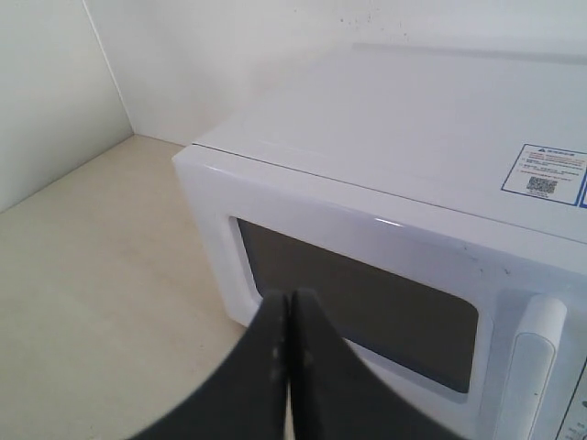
how far away is pixel (65, 368) from the camera in this shot
a) 55.2cm b) 140.8cm c) 88.2cm
a)
How far does pixel (44, 58) lie from the point of view of this shot?
a) 158.4cm b) 86.9cm c) 47.7cm d) 288.8cm
b)
What depth would a depth sensor at the camera report for pixel (352, 217)?
a) 63.4cm b) 33.0cm c) 17.2cm
b)
What distance is pixel (228, 269) from the camera at?
a) 106.8cm b) 49.2cm c) 231.7cm d) 502.5cm
b)
distance from pixel (65, 368) to pixel (44, 58)?
a) 60.5cm b) 42.1cm
a)
Of pixel (133, 170) and pixel (134, 262), which is a longer way from the camera?
a) pixel (134, 262) b) pixel (133, 170)
b)
Please tell me the depth of pixel (105, 317) as seen from the camera.
a) 61.0cm b) 259.1cm c) 533.7cm d) 125.8cm
a)
